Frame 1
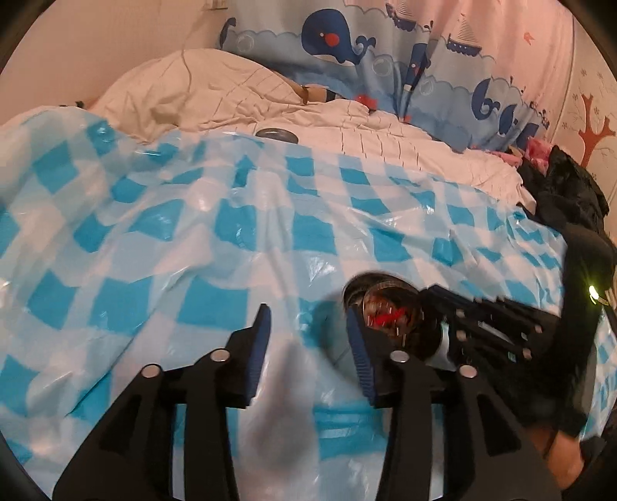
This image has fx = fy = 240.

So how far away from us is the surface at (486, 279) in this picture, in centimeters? 26.6
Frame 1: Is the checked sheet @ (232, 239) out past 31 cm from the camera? No.
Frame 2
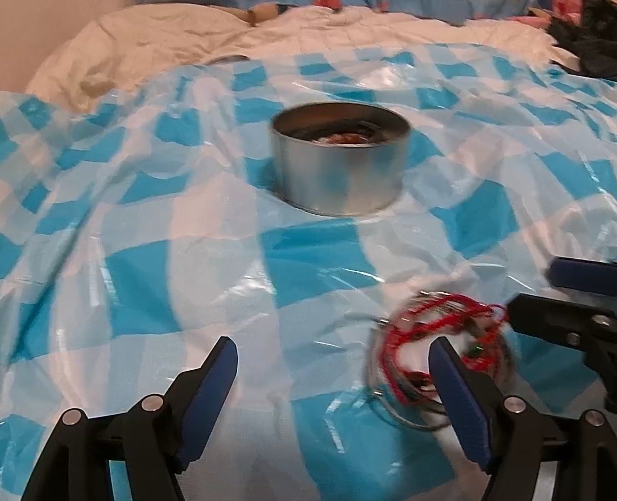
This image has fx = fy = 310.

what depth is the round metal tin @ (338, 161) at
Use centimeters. 17.6
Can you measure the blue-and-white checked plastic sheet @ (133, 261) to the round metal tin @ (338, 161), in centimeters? 13.7
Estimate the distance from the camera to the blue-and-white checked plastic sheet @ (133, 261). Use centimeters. 16.5
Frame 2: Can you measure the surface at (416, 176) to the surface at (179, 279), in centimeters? 18.4
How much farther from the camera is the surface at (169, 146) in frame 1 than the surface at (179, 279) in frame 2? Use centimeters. 19.4
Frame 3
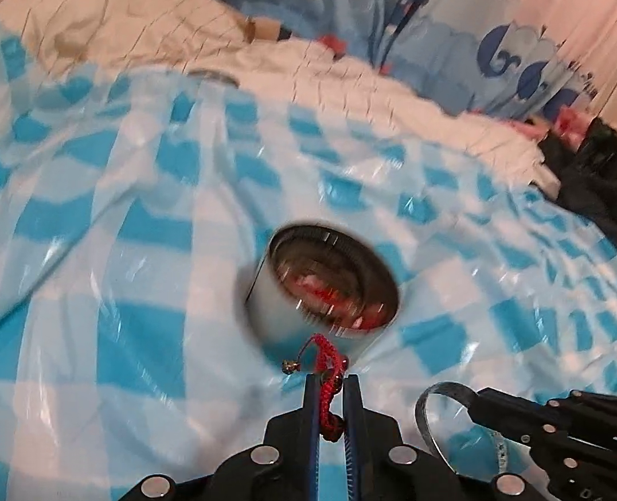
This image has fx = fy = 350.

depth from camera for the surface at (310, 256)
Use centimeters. 25.4
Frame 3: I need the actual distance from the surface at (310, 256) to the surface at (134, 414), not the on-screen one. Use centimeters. 15.7
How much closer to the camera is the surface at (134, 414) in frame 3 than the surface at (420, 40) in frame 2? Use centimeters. 38.4
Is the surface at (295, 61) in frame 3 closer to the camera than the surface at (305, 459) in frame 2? No.
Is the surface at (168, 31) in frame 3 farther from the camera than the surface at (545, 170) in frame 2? Yes.
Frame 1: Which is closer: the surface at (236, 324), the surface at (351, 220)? surface at (236, 324)
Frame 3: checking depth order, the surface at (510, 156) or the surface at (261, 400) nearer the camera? surface at (261, 400)
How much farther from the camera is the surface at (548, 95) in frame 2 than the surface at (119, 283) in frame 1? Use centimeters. 11.4
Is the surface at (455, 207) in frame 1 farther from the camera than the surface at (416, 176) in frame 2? Yes.
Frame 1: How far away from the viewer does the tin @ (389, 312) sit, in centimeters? 19.6
